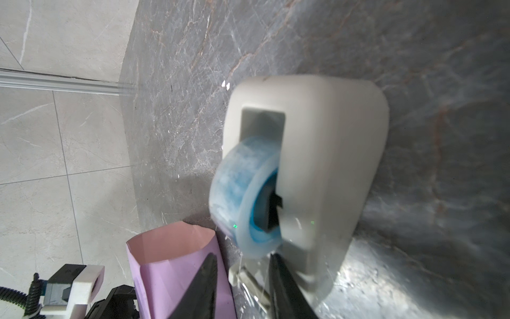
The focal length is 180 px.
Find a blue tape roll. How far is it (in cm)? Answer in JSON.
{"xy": [239, 179], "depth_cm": 6.3}
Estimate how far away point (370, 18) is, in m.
0.077
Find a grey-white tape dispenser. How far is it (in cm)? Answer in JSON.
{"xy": [331, 138], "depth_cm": 5.4}
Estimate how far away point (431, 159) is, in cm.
6.9
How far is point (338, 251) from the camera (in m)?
0.087
